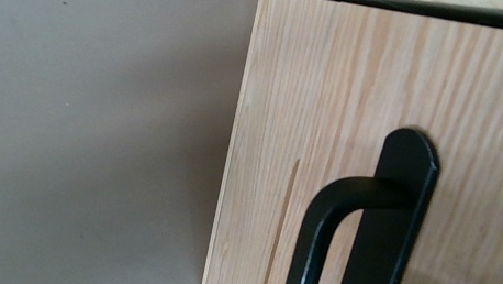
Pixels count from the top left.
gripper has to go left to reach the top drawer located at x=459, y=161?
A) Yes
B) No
B) No

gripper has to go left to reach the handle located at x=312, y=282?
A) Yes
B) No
B) No

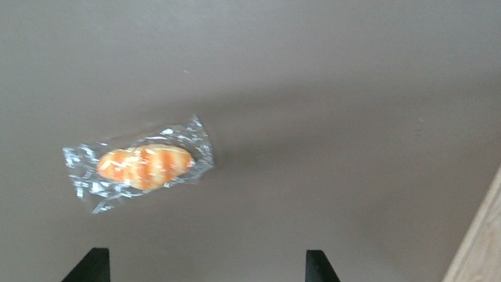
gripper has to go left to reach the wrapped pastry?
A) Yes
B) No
A) Yes

